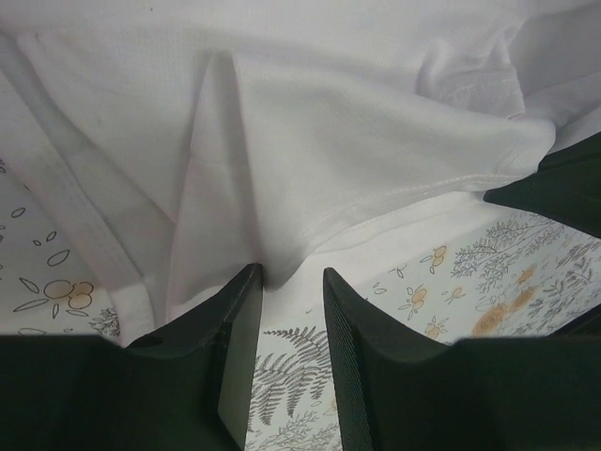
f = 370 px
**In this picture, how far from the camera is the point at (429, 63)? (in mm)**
152 mm, roughly.

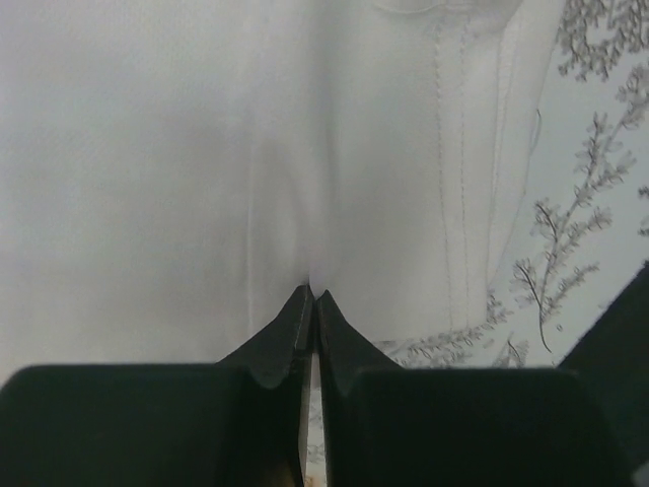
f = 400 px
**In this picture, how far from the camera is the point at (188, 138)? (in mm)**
117 mm, roughly.

